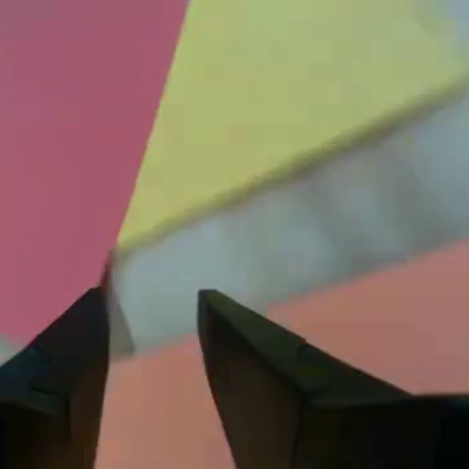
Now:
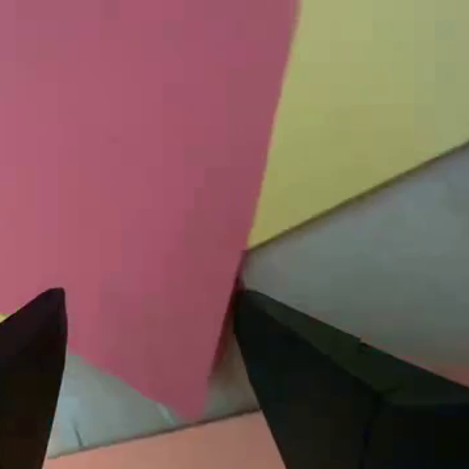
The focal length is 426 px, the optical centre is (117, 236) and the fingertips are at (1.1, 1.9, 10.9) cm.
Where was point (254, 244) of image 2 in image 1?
[122, 242]
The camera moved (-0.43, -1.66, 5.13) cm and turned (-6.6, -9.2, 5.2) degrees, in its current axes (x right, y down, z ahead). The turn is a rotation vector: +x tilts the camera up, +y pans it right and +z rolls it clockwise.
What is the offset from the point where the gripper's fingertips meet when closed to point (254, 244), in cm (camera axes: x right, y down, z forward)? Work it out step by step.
Match in image 1: (122, 242)
Lens distortion: small
With the camera's turn undone = (122, 242) rotated by (6.6, 9.2, -5.2) degrees = (190, 189)
Parallax in x = 190 - 254 = -64 px
Pixels from centre = 190 - 117 = 73 px
Depth = (focal length × move right - pixels from centre × move ahead) / parallax = (426 × (-0.43) - 73 × 5.13) / (-64) = (-183.18 - 374.49) / (-64) = -557.67 / (-64) = 8.7 cm
Right of the camera = (x - centre x) × depth / focal length = (254 - 117) × 8.7 / 426 = 2.8 cm
Down from the camera = (y - centre y) × depth / focal length = (244 - 236) × 8.7 / 426 = 0.2 cm
From the fingertips = (right, down, depth) - fingertips = (2.8, 0.2, 8.7) - (1.1, 1.9, 10.9) = (1.7, -1.7, -2.2) cm
Between the fingers? no
